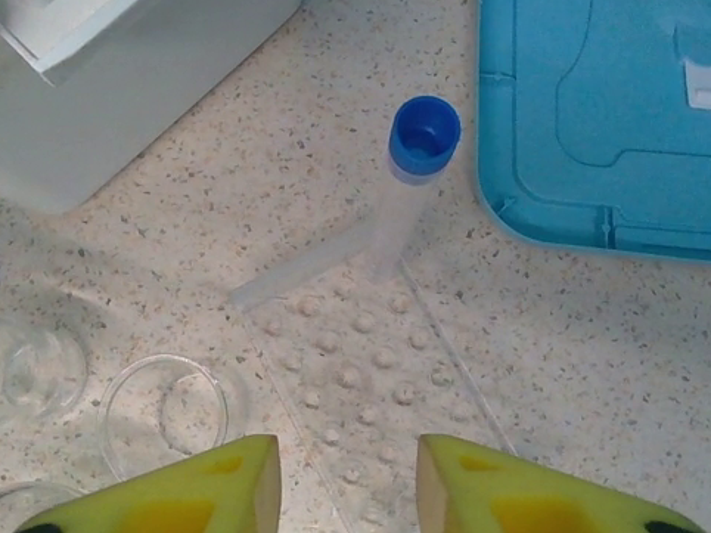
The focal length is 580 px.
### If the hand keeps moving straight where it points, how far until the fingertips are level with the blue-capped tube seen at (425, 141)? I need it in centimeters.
5.8

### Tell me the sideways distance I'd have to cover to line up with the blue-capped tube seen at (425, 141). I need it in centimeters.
1.7 right

